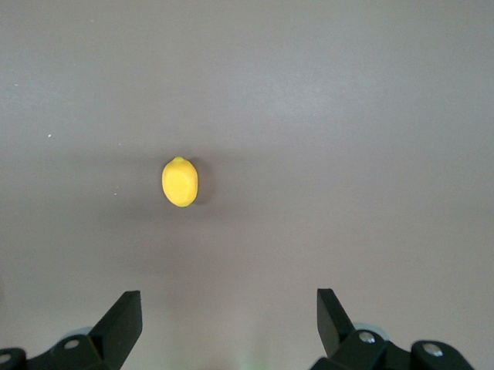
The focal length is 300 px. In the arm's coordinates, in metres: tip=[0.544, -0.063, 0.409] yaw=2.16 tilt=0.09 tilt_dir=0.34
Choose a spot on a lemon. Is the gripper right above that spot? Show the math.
Lemon: at (180, 181)
Spot straight below the gripper: (245, 174)
Offset right in the picture ~ -0.113 m
Offset up in the picture ~ -0.004 m
Picture right, in the arm's axes = (cos(yaw), sin(yaw)) = (cos(2.16), sin(2.16)) = (-0.556, 0.831)
Picture up, in the arm's axes = (-sin(yaw), cos(yaw)) = (-0.831, -0.556)
Move = offset right * picture right + offset up * picture up = -0.113 * (-0.556, 0.831) + (-0.004) * (-0.831, -0.556) = (0.066, -0.092) m
Goal = tip + move = (0.544, -0.063) + (0.066, -0.092) = (0.610, -0.155) m
Length of the move = sqrt(0.066**2 + (-0.092)**2) = 0.113 m
Lined up (within 0.02 m)? 0.113 >= 0.02, so no
